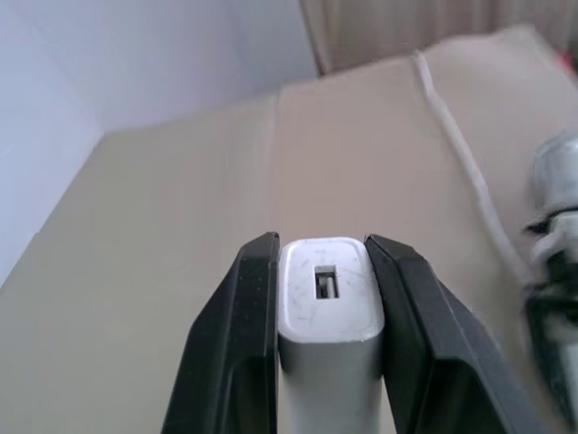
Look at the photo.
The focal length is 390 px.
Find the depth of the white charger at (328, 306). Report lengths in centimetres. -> 7.5
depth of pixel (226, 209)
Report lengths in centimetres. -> 50.3
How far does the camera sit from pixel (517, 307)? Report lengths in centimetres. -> 30.6
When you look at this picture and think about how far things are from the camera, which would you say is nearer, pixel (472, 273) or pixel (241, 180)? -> pixel (472, 273)
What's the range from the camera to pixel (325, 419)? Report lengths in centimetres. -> 8.3
